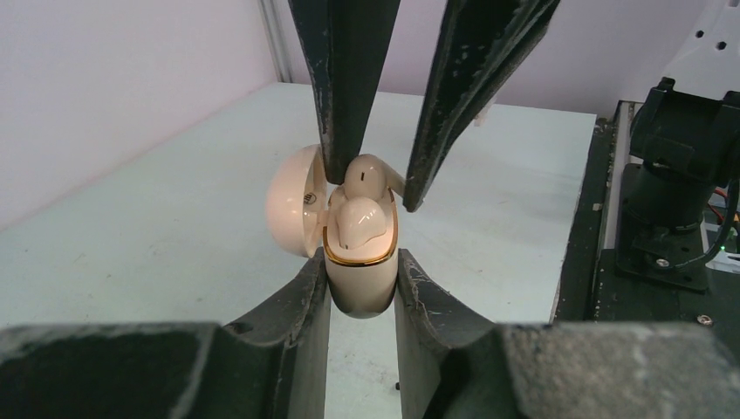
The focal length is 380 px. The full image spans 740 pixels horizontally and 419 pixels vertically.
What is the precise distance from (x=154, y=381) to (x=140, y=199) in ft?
2.051

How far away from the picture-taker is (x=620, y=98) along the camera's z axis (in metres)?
0.622

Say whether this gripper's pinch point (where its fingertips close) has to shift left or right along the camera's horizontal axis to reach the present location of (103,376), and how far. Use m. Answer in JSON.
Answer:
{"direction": "left", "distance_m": 0.020}

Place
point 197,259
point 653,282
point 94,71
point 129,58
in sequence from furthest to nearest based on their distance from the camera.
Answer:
point 129,58
point 94,71
point 197,259
point 653,282

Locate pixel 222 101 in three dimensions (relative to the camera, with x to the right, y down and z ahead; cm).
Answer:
(-32.4, -23.5, 80.9)

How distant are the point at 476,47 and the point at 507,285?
12.59 inches

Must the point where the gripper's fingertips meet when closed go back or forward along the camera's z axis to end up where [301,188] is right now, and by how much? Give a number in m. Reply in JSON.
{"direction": "back", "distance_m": 0.044}

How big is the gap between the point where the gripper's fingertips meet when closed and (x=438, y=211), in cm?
32.4

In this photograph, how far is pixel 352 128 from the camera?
0.391 feet

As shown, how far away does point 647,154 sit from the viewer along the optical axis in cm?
33.7

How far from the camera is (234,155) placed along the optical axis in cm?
63.5

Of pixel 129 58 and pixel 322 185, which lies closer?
pixel 322 185

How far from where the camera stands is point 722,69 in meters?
0.283

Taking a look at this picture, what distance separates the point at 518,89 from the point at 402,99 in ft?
0.715

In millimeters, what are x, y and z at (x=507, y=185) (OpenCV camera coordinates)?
(175, -32, 488)

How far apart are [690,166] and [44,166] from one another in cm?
80.5

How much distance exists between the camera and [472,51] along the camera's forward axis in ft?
0.276

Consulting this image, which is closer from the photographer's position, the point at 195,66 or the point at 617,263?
the point at 617,263

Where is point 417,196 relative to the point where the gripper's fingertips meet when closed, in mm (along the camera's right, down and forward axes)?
(17, -22, -30)

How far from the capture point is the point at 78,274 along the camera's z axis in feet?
1.450

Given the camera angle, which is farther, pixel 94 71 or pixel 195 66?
pixel 195 66

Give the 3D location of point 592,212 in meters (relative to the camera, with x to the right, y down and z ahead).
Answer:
(0.260, 0.003, 0.439)

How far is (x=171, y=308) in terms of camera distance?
38.6 centimetres

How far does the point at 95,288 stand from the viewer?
16.59 inches

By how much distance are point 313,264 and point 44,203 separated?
2.183 ft

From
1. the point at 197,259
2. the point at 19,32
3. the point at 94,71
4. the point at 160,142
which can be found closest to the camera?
the point at 197,259

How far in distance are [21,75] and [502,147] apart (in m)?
0.689
